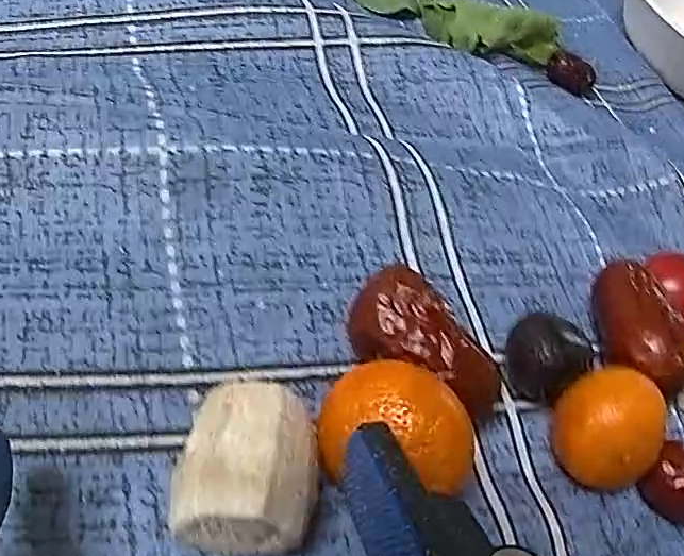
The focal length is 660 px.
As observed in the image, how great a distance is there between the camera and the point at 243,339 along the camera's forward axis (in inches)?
6.33

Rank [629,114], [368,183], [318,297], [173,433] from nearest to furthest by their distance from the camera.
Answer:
1. [173,433]
2. [318,297]
3. [368,183]
4. [629,114]

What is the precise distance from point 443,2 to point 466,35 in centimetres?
2.3

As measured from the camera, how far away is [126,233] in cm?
16.8

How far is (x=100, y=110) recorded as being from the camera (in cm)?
18.4

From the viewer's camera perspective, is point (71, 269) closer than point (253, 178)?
Yes

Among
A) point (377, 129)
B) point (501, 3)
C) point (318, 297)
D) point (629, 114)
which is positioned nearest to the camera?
point (318, 297)

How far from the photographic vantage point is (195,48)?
228mm

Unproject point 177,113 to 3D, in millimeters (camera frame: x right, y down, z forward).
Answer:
(-50, -52, 195)

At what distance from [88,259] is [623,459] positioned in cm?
14.8

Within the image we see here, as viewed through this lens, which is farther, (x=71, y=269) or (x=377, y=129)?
(x=377, y=129)

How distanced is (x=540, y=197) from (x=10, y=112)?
0.601 ft

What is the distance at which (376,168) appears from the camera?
8.13 inches

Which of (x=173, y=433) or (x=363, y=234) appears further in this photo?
(x=363, y=234)

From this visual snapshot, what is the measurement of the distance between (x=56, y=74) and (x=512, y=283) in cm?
16.4

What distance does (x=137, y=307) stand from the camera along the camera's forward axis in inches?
6.13

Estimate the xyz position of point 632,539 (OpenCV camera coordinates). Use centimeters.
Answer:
(8.5, 7.1, 16.1)

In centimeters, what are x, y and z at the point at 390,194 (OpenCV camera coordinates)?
(1.6, -2.6, 20.3)

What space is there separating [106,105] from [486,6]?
0.663 feet

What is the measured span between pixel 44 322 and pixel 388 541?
3.84 inches

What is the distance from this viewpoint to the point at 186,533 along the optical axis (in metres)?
0.118

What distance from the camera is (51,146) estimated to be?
17.1 cm

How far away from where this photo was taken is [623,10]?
1.239 ft
